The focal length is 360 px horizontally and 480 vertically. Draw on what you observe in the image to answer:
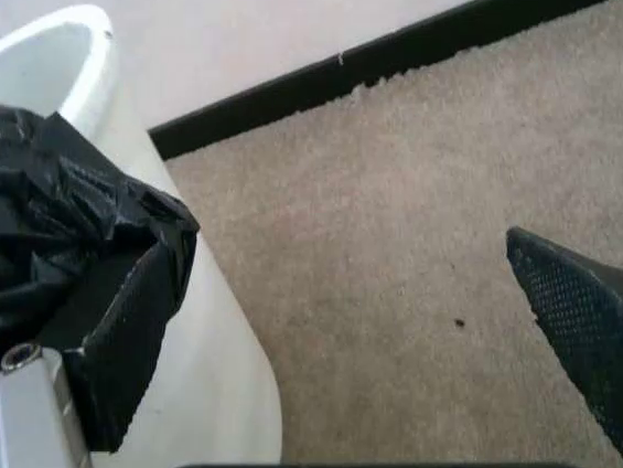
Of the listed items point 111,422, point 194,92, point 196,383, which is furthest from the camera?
point 194,92

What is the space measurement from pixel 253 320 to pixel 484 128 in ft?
1.042

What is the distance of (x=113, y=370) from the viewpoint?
2.87 inches

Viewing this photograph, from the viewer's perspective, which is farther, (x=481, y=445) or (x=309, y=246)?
(x=309, y=246)

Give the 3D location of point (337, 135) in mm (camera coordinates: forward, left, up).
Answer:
(504, -37, 105)

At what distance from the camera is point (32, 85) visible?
229 millimetres

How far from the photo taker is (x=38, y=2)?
480 millimetres

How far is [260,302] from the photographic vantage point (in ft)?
1.344

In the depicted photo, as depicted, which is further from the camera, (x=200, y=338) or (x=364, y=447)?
(x=364, y=447)

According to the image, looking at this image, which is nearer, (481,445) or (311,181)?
(481,445)

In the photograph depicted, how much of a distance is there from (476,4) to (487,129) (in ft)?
0.469

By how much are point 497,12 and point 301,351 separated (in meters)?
0.415

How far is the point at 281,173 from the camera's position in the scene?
1.657 ft

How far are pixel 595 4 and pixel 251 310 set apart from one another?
0.521 m

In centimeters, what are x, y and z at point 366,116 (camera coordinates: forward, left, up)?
(50.3, -7.8, 12.4)

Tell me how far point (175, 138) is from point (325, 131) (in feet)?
0.871

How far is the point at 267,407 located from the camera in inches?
11.90

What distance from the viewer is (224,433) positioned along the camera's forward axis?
9.19 inches

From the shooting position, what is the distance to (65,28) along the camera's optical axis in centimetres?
19.5

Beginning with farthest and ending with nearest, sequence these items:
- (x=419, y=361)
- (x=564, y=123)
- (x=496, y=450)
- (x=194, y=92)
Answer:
(x=194, y=92)
(x=564, y=123)
(x=419, y=361)
(x=496, y=450)

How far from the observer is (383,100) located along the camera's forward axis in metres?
0.506

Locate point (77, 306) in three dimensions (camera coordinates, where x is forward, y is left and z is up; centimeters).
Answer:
(7.5, 5.0, -1.2)

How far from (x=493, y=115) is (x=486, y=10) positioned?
123mm
